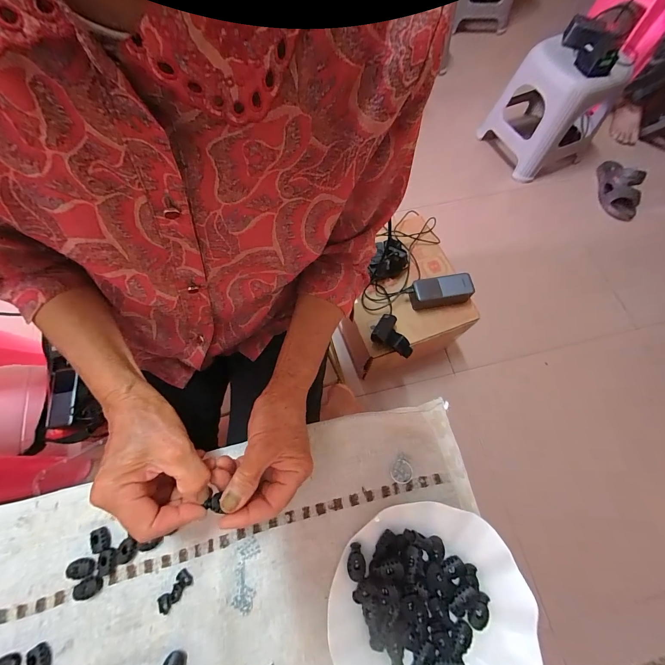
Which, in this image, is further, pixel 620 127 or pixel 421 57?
pixel 620 127

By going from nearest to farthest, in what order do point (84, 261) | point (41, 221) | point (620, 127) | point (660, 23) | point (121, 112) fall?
point (121, 112) → point (41, 221) → point (84, 261) → point (660, 23) → point (620, 127)

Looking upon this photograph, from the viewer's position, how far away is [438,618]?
284 mm

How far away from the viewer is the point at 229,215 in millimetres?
252

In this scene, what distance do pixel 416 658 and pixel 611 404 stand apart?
4.759 ft

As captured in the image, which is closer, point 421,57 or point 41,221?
point 421,57

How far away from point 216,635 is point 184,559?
0.236ft

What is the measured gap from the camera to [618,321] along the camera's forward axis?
1.001m

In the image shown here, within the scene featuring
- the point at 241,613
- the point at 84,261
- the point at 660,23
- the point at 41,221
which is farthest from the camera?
the point at 660,23

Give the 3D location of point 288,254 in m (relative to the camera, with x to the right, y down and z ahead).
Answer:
(-0.043, -0.076, 0.297)

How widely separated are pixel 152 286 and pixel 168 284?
0.045 ft

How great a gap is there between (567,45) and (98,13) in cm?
129.6

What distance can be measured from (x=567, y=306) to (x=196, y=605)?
4.482ft

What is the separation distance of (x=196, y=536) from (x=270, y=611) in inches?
4.00

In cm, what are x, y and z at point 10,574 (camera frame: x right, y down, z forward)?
(-31.8, 23.8, 30.0)

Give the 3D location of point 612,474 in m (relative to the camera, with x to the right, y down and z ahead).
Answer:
(1.129, 0.574, 1.230)

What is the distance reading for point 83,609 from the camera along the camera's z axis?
292 millimetres

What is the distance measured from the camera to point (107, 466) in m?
0.232

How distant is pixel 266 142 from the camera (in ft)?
0.689

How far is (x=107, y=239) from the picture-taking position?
242mm

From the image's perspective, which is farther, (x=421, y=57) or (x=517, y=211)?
(x=517, y=211)

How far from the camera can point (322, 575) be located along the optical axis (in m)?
0.301

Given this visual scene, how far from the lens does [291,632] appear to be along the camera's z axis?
287mm
